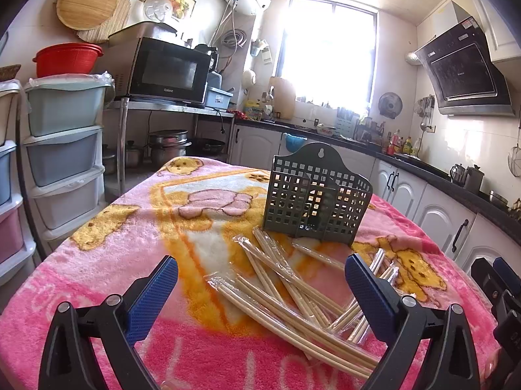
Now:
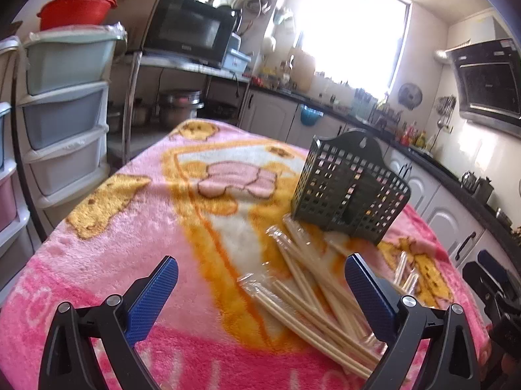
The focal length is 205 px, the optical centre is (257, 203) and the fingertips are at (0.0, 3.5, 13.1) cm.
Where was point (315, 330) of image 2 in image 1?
[276, 318]
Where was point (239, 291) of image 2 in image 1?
[205, 285]
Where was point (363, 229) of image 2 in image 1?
[332, 231]
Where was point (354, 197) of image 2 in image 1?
[322, 205]
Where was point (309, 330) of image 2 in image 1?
[270, 318]
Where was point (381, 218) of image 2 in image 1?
[349, 218]
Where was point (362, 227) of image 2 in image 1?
[330, 230]
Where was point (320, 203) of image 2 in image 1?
[284, 213]
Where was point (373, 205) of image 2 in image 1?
[338, 208]
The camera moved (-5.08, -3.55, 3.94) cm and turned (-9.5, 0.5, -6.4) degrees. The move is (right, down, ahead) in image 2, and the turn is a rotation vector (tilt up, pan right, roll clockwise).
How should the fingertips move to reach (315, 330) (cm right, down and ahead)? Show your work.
Match in image 1: (276, 318)
Lens distortion: too large to triangulate
Depth by eye ≈ 15.9 cm
Right of the camera ≈ 5.4 cm
Down from the camera ≈ 11.9 cm
From the fingertips = (right, down, depth) − fingertips = (5.4, 11.9, 15.9) − (0.0, 3.5, 13.1) = (5.4, 8.4, 2.8) cm
Would closing now pinch that exact spot? no
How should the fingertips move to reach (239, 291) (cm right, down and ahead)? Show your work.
Match in image 1: (205, 285)
Lens distortion: small
Corrected for the turn = (205, 285) rotated by (9.5, -0.5, 6.4) degrees = (199, 242)
Parallax in y = 242 − 291 = -49 px
Pixels from centre = 242 − 203 = 39 px
Depth = (focal length × move down − pixels from centre × move ahead) / parallax = (205 × (-3.55) − 39 × 3.94) / (-49) = (-727.75 − 153.66) / (-49) = -881.41 / (-49) = 18.0 cm
Right of the camera ≈ -1.7 cm
Down from the camera ≈ 8.3 cm
From the fingertips = (right, down, depth) − fingertips = (-1.7, 8.3, 18.0) − (0.0, 3.5, 13.1) = (-1.7, 4.8, 4.9) cm
Would closing now pinch that exact spot? no
